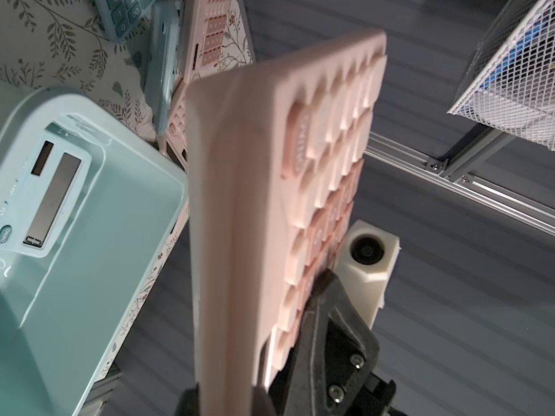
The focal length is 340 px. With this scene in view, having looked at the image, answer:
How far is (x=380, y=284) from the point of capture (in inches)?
9.25

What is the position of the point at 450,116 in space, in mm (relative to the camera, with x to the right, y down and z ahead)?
(286, -146, 652)

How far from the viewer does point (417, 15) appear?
19.51 inches

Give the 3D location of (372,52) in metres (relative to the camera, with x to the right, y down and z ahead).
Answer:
(0.031, -0.050, 0.127)

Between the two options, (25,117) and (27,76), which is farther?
(27,76)

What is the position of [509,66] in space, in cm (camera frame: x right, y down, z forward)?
(19.3, -11.4, 33.6)

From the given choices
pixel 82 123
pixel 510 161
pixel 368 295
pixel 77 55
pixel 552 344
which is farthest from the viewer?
pixel 552 344

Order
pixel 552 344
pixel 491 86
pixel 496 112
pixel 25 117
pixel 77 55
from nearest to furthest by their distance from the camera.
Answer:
pixel 25 117
pixel 77 55
pixel 491 86
pixel 496 112
pixel 552 344

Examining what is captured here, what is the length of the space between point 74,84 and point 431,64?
49.6 cm

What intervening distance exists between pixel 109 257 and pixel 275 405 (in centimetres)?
25.4

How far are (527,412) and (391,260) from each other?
0.683m

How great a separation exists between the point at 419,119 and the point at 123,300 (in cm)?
60.3

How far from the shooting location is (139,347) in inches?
30.51

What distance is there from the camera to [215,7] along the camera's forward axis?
1.552 ft

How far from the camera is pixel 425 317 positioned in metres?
0.758

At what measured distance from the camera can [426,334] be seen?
75.1 centimetres

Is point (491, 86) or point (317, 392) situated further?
point (491, 86)

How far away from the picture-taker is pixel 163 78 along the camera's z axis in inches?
13.45

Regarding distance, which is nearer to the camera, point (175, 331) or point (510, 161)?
point (510, 161)

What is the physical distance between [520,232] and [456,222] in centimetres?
11.2

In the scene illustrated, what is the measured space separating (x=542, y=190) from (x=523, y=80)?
46.6cm

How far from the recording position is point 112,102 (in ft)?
1.278

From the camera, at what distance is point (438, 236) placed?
0.791 meters
